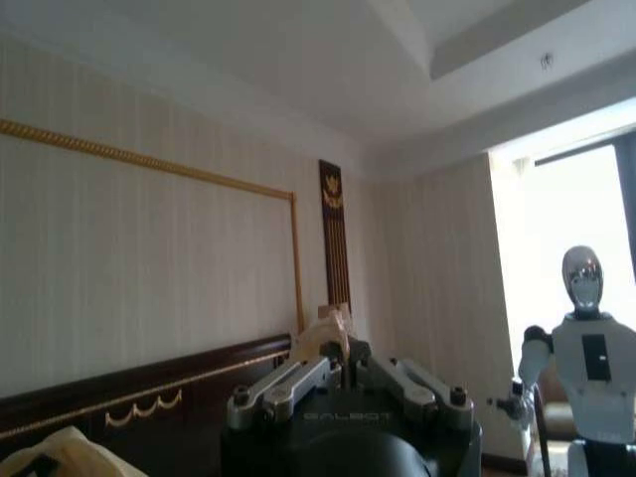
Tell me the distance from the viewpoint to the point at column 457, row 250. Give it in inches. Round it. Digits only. 131
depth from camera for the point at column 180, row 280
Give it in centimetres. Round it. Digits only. 175
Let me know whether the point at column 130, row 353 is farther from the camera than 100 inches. No
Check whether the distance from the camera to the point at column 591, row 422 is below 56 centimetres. No
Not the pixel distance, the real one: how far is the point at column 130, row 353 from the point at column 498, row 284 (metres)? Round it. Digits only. 3.04
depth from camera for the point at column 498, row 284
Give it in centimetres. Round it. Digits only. 310
